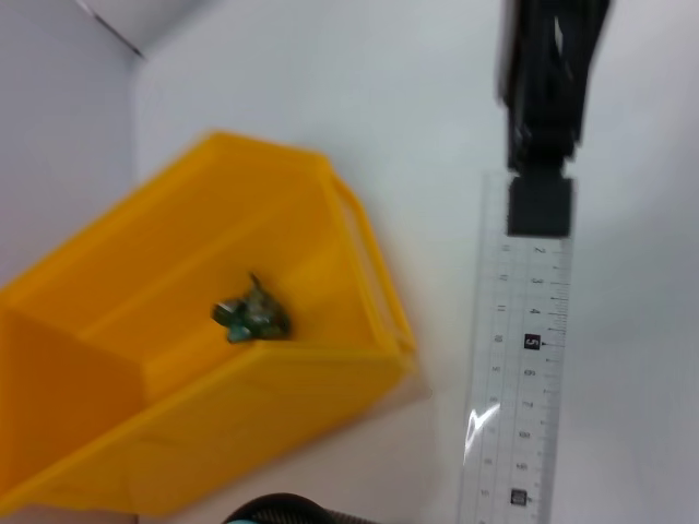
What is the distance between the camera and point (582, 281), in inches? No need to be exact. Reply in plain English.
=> Looks like 14 inches.
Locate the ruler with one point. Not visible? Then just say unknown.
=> (524, 381)
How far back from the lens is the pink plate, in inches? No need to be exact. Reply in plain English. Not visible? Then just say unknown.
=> unknown
